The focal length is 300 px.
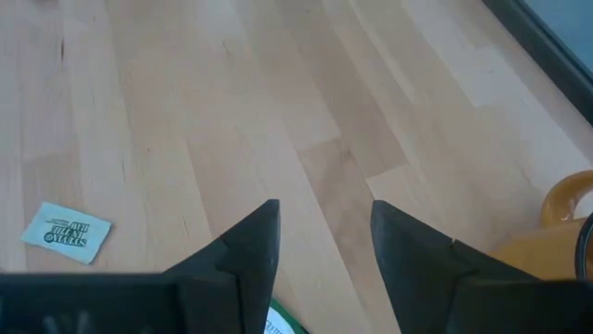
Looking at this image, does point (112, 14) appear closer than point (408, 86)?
No

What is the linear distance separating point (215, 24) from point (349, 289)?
1.003ft

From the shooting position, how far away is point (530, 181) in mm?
274

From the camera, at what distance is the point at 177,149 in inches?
10.86

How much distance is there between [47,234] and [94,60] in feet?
0.595

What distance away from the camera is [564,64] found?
31.4cm

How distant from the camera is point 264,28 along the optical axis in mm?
337

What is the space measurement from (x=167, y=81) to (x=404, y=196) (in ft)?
0.839

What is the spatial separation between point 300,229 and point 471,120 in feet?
0.665

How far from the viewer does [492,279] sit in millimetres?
55

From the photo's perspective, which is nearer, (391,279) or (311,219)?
(391,279)

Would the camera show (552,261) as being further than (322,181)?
No

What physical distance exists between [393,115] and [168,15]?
274 millimetres

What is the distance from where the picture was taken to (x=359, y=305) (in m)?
0.229

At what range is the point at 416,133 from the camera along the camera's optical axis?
0.953ft

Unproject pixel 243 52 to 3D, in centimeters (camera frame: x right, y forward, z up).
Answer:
(-5.7, 32.3, 12.3)

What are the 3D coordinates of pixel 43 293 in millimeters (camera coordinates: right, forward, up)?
(-30, 35, -15)

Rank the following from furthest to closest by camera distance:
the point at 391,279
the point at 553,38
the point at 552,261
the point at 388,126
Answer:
the point at 553,38 > the point at 388,126 > the point at 552,261 > the point at 391,279

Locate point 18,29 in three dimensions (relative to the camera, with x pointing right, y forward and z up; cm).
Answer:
(-30.4, 32.6, 15.0)

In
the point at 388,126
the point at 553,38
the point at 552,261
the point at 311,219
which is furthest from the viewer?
the point at 553,38

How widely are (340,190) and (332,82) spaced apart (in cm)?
11.7

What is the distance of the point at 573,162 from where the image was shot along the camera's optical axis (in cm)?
28.3

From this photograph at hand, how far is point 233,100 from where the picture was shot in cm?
29.9
